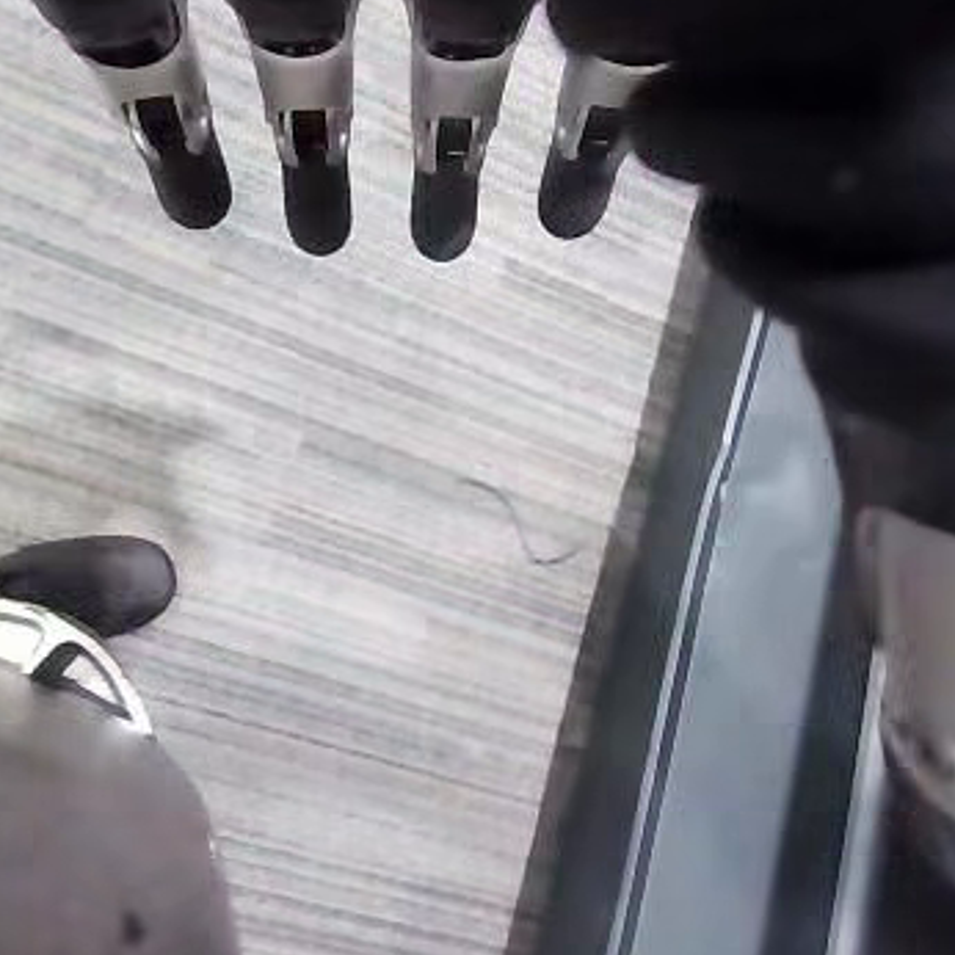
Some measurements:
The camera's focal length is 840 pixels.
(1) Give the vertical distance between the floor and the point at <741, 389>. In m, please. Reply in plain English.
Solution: It's 0.118 metres up.
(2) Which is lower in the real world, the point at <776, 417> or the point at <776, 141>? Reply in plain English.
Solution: It's the point at <776, 417>.
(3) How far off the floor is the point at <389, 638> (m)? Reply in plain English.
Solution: Its height is 0.000 metres.
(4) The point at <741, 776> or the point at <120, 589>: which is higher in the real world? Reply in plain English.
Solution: The point at <741, 776> is higher.
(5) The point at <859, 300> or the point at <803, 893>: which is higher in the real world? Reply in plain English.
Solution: The point at <859, 300> is higher.
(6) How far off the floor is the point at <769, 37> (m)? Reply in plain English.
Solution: It's 0.558 metres up.
